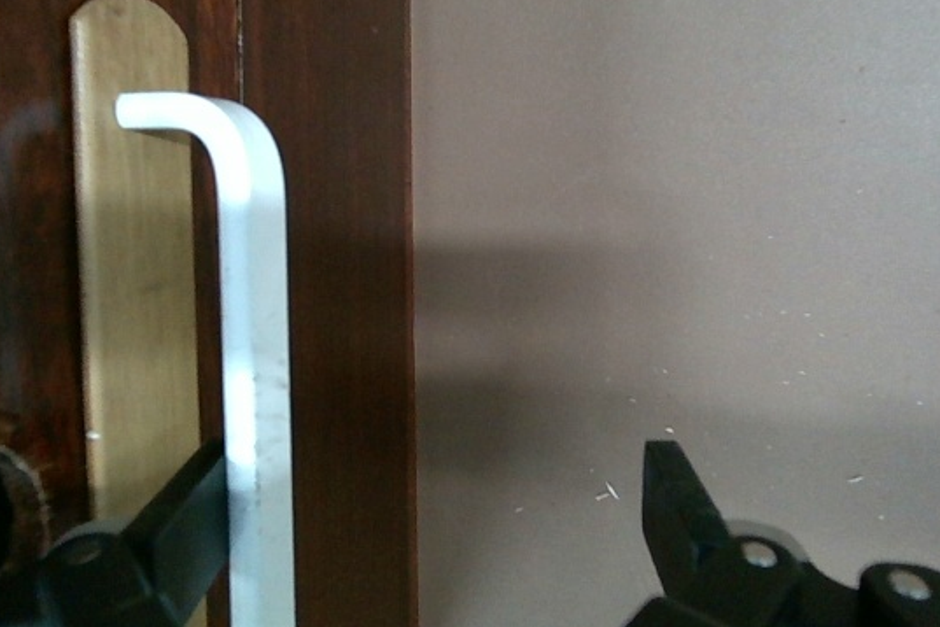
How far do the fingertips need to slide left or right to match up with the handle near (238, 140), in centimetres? left: 3.7
